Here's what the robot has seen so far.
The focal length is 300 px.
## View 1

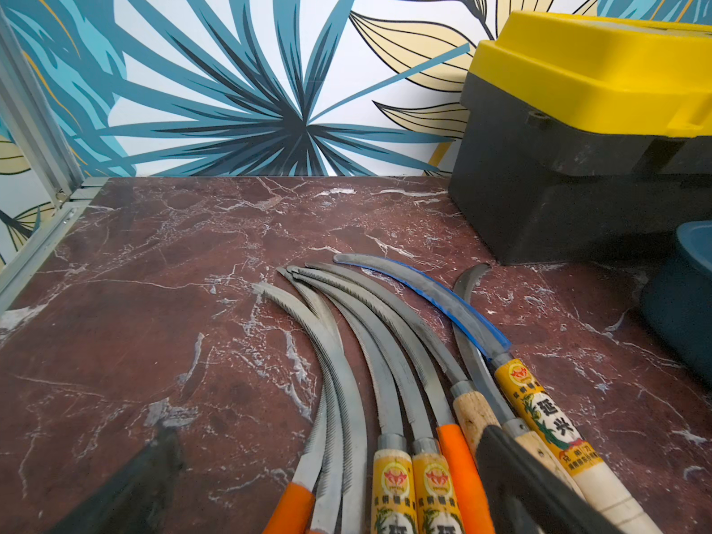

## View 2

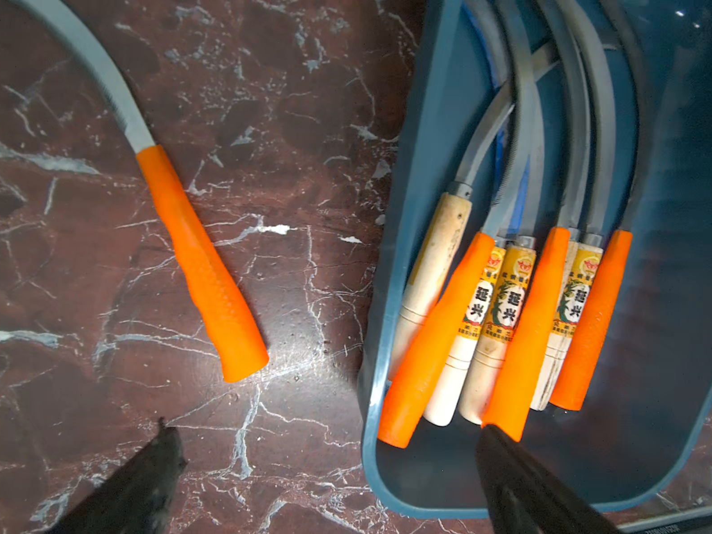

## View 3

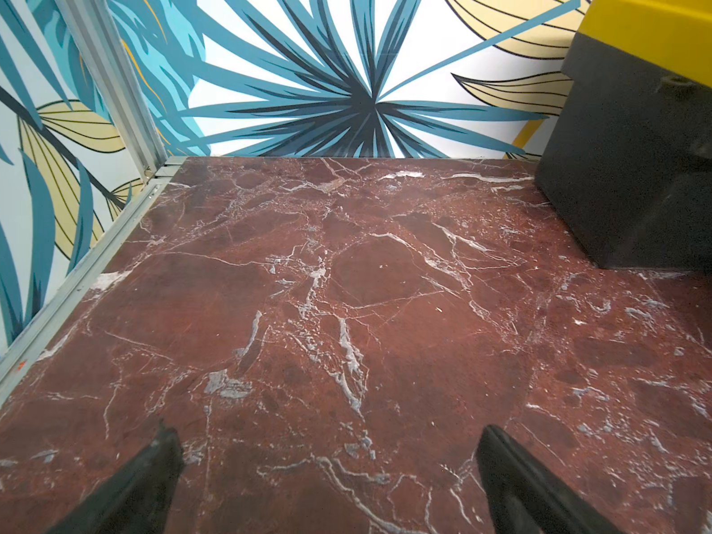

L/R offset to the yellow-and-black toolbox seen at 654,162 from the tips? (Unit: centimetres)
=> right by 21.9
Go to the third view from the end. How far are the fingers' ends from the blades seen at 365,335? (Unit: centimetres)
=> 14.0
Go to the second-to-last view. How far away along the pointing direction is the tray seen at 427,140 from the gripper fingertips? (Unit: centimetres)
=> 8.4
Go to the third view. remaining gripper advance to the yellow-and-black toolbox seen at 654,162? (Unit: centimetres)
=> 14.9
